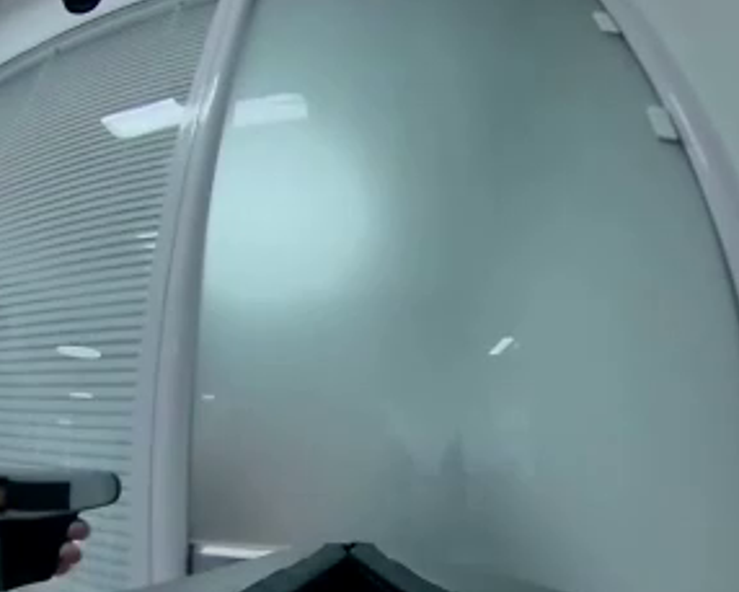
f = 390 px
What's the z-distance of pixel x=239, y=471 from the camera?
Roughly 49.1 cm.
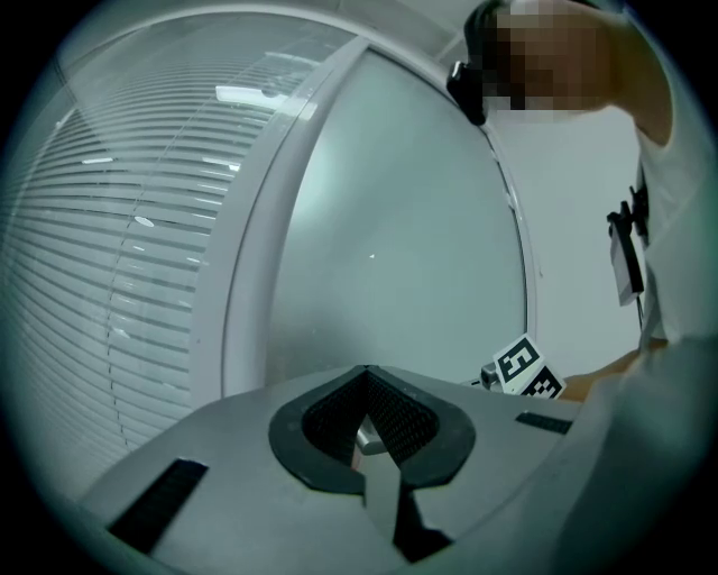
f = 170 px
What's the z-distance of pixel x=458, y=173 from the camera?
Roughly 45.9 cm.
